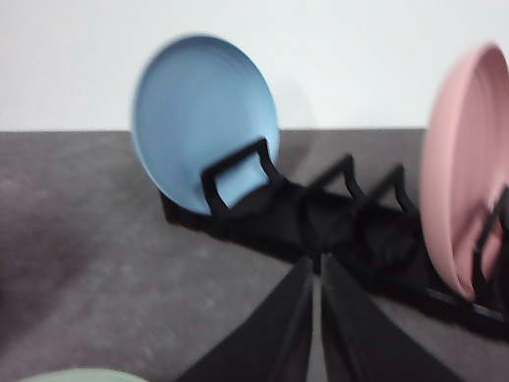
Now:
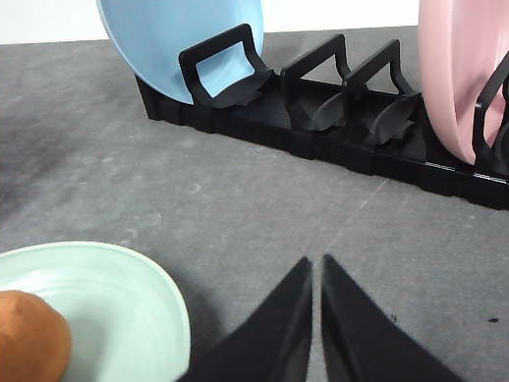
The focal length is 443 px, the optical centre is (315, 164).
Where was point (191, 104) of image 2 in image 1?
[208, 215]
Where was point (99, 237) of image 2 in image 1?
[116, 357]
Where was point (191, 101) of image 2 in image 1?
[208, 212]
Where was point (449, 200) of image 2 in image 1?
[449, 328]
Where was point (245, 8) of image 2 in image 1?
[261, 120]
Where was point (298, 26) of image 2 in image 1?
[308, 124]
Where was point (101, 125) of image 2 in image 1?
[122, 228]
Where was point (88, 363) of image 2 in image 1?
out of view
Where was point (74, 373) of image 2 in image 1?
out of view
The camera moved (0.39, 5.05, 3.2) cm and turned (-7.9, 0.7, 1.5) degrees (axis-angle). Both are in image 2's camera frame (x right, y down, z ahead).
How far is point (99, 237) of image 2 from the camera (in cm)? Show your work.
In image 1: (116, 357)
Lens distortion: small
Without the rotation = (116, 357) rotated by (7.9, -0.7, -1.5) degrees = (124, 294)
Shift in y = 294 - 237 = 57 px
Pixels from centre = 294 - 164 = 130 px
Depth = (focal length * move down - pixels from centre * move ahead) / shift = (443 * 5.05 - 130 * 3.2) / 57 = (2237.15 - 416) / 57 = 1821.15 / 57 = 32.0 cm
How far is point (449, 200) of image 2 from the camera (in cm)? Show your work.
In image 1: (449, 328)
Lens distortion: small
Without the rotation = (449, 328) rotated by (7.9, -0.7, -1.5) degrees = (441, 258)
Shift in y = 258 - 200 = 58 px
Pixels from centre = 258 - 164 = 94 px
Depth = (focal length * move down - pixels from centre * move ahead) / shift = (443 * 5.05 - 94 * 3.2) / 58 = (2237.15 - 300.8) / 58 = 1936.35 / 58 = 33.4 cm
